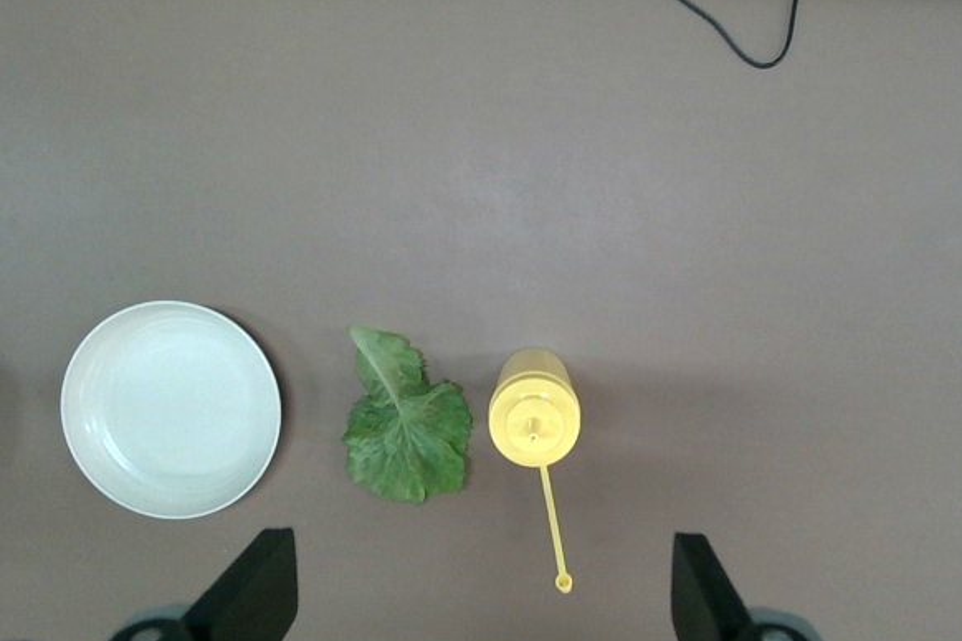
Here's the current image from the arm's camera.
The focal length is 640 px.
Operator: the lettuce leaf at (405, 422) less than 90 cm from the end effector fingertips
(yes/no)
Robot: Yes.
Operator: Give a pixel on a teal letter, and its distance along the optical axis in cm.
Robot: Teal letter not found.
